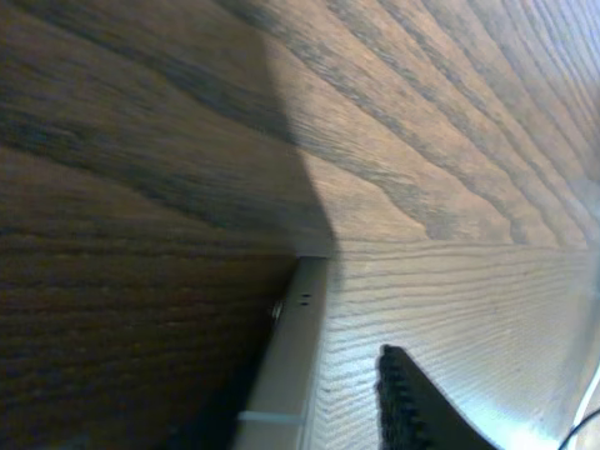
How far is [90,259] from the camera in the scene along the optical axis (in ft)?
0.220

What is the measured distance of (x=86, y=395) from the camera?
7.2 centimetres

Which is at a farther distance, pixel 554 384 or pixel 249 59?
pixel 554 384

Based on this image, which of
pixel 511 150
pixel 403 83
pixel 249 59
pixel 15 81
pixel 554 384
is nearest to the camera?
pixel 15 81

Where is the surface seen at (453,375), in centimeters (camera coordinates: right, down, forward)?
(7.3, 7.2, 18.9)

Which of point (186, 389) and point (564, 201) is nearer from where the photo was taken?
point (186, 389)

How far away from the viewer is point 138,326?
76mm

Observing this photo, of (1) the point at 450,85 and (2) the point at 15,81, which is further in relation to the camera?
(1) the point at 450,85

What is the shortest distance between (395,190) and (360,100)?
3.1 centimetres

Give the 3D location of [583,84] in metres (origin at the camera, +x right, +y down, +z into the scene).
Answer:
(0.156, -0.078, 0.211)

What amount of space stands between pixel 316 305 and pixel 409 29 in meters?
0.075

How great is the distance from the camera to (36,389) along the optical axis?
0.067 metres

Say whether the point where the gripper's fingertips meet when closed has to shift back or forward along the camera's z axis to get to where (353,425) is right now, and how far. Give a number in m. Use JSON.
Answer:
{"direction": "forward", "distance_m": 0.042}

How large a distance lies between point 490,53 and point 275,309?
0.113 metres

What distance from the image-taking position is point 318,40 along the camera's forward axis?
8.5 centimetres

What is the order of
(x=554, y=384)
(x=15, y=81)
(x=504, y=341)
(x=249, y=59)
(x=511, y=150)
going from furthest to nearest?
(x=554, y=384) → (x=504, y=341) → (x=511, y=150) → (x=249, y=59) → (x=15, y=81)

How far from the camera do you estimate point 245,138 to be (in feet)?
0.263

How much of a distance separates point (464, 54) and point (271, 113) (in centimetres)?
7.7

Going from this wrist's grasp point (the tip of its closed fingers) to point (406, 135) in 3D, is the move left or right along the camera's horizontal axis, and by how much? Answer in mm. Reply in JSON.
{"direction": "right", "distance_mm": 25}

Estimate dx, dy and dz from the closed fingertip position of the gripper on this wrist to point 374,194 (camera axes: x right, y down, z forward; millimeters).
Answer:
(15, -42, 17)

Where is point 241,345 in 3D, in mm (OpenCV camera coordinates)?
(-13, 27, 94)

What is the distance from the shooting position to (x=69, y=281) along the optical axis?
6.6cm

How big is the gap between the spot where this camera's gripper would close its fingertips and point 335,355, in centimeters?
2.5

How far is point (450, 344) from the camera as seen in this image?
17.6 centimetres

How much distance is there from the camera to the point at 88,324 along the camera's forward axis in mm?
69

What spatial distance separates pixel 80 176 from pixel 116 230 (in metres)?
0.010

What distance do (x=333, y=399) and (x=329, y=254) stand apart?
50 mm
